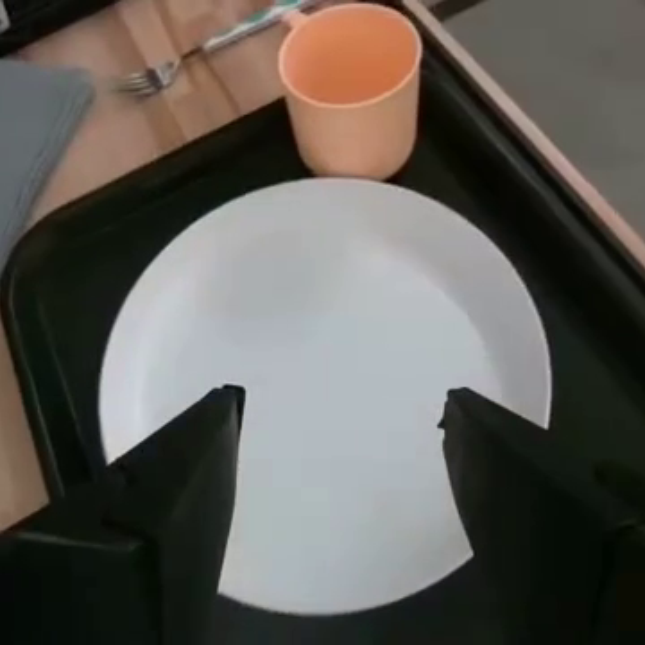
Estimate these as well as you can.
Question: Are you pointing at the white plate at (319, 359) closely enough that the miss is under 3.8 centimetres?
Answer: no

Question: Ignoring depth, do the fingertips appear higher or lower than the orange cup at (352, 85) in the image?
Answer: lower

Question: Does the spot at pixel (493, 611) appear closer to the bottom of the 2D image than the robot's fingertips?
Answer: yes

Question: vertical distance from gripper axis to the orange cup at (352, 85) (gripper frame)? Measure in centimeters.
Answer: up by 6.6 centimetres

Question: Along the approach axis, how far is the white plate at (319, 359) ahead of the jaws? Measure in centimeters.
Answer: 23.8 centimetres

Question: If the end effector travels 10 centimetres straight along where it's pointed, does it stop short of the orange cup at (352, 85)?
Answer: yes

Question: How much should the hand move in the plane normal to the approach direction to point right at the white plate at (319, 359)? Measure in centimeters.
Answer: right by 0.2 centimetres; down by 9.6 centimetres

